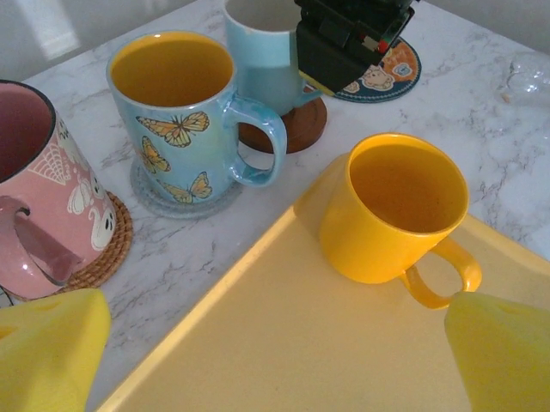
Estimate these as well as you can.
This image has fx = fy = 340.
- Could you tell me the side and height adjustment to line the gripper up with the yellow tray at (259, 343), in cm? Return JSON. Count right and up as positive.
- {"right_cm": -1.4, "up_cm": -13.8}
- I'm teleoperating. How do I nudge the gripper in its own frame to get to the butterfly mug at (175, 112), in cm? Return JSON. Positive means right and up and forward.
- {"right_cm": -6.4, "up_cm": 2.1, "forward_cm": 13.7}
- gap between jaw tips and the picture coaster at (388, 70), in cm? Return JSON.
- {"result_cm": 42.4}
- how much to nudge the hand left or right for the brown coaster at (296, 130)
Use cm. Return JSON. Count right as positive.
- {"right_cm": 1.8}
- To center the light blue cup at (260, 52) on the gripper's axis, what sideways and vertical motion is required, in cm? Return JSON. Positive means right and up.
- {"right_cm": -1.5, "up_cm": 4.6}
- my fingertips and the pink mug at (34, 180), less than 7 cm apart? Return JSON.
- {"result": false}
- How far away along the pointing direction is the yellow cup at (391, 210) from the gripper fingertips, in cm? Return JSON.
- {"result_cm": 18.7}
